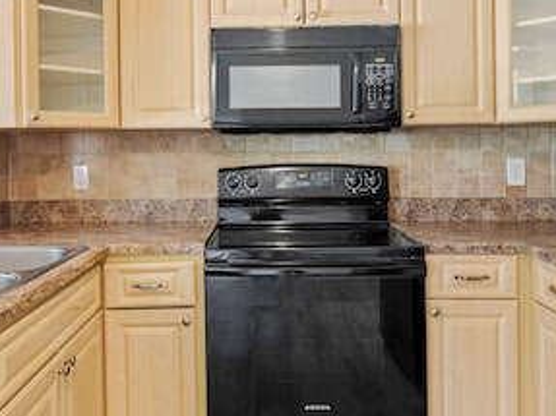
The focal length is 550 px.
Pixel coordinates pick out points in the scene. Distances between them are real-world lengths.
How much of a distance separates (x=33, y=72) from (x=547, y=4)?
75.9 inches

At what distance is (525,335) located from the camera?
198 centimetres

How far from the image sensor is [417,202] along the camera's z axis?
2.51 m

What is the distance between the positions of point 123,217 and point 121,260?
1.96 ft

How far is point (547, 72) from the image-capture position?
6.91 ft

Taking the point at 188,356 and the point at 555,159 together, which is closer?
the point at 188,356

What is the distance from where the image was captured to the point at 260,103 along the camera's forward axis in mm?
2141

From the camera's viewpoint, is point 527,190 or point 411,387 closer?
point 411,387

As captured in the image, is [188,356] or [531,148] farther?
[531,148]

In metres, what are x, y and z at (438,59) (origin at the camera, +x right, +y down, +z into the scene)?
(0.64, -0.61, 2.18)

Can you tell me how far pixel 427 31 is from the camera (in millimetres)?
2172

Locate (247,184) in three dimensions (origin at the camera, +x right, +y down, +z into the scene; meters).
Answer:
(-0.14, -0.11, 2.42)

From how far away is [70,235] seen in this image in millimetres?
2117

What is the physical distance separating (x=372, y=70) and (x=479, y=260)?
2.62 feet

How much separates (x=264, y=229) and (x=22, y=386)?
1.25 metres

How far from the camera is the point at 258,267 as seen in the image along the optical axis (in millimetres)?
1906

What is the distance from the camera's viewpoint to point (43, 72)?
6.50ft

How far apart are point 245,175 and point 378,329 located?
0.88 m

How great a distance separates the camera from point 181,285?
194 cm

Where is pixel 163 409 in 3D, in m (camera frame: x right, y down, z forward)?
(-0.40, 0.69, 1.98)

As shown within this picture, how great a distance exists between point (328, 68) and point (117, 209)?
44.7 inches
